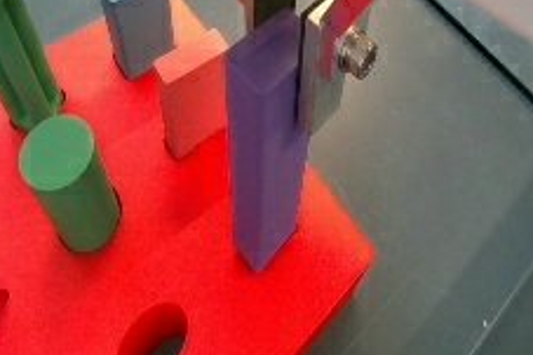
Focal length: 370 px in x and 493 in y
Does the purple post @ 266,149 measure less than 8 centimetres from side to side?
Yes
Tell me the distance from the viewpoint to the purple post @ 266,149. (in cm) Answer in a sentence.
The camera sees the purple post @ 266,149 at a depth of 14.3 centimetres.
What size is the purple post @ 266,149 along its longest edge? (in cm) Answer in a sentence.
The actual length of the purple post @ 266,149 is close to 10.1 centimetres.
